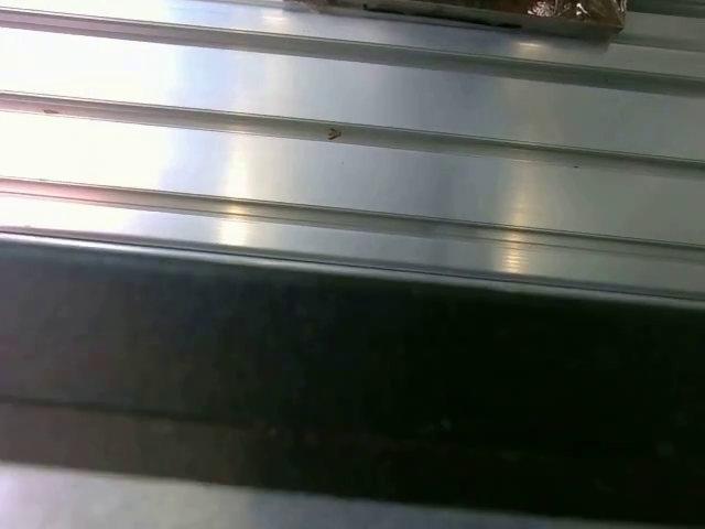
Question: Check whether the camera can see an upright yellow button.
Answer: No

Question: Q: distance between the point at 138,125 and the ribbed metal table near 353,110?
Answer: About 3.9 inches

